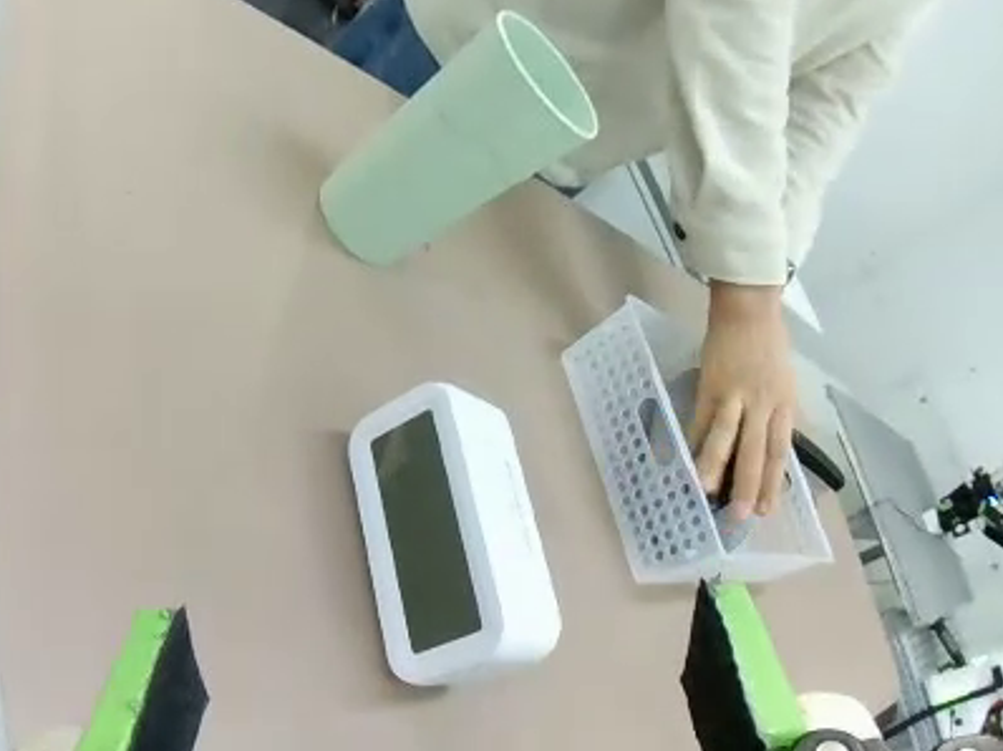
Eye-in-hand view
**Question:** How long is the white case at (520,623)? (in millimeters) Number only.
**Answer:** 139

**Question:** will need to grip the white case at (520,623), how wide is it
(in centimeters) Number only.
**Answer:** 7.9

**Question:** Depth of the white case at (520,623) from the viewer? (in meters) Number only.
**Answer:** 0.379

